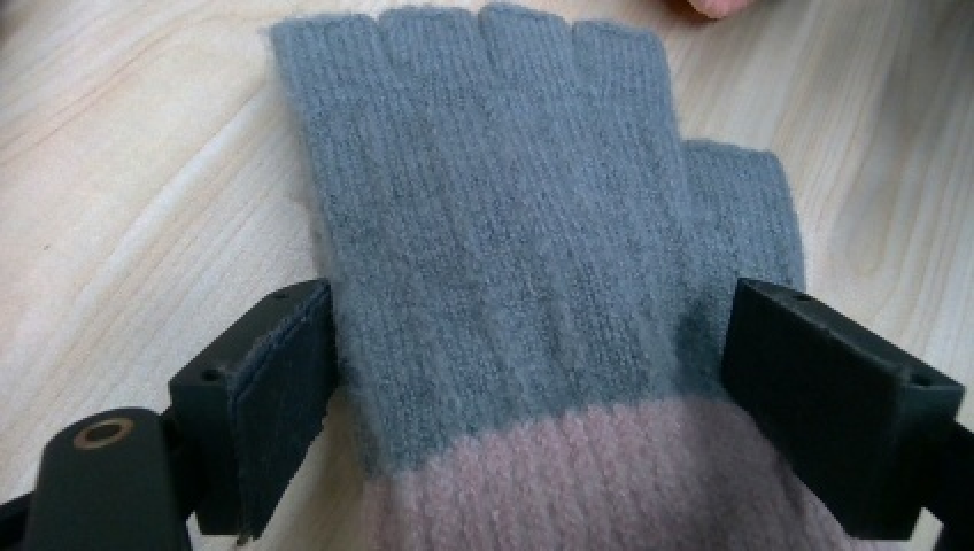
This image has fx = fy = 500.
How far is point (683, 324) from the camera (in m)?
0.094
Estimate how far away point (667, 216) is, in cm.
9.9
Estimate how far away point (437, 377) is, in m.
0.083
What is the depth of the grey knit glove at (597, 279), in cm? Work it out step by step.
Real size ≈ 9.3 cm
Edges: (338, 328), (798, 242)
Size in the image = √((798 - 338)² + (328 - 242)²) = 468 px
Depth = focal length × real size / size in the image = 500 × 9.3 / 468 = 9.9 cm
